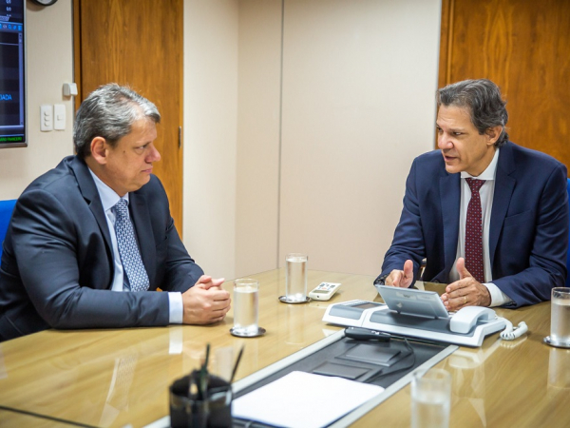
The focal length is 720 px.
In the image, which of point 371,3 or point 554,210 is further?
point 371,3

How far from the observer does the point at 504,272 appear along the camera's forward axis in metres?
2.63

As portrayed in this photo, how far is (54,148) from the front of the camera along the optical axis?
3470mm

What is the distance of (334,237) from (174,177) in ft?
3.62

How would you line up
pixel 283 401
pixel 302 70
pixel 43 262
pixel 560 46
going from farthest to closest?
pixel 302 70 → pixel 560 46 → pixel 43 262 → pixel 283 401

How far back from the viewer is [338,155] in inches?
181

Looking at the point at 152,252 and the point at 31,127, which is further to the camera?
the point at 31,127

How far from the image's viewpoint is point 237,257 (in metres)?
5.05

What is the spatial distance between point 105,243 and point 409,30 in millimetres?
2776

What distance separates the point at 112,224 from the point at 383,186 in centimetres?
250

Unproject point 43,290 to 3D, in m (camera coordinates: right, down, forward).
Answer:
(-0.63, 0.20, 1.89)

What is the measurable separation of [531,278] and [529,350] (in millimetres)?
583

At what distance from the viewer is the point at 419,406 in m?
1.20

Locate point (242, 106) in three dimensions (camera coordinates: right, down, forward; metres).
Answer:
(-0.29, -0.73, 4.88)

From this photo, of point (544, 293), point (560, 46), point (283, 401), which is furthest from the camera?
point (560, 46)

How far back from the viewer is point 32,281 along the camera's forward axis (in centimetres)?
191

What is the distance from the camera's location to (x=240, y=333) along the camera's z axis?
183 cm

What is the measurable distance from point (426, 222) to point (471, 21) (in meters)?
1.81

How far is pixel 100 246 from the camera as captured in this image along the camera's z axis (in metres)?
2.07

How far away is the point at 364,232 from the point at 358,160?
0.45 meters

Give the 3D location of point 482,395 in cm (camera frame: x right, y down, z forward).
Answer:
(39, 36, 145)

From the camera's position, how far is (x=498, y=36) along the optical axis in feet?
13.3

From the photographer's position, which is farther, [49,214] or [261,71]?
[261,71]
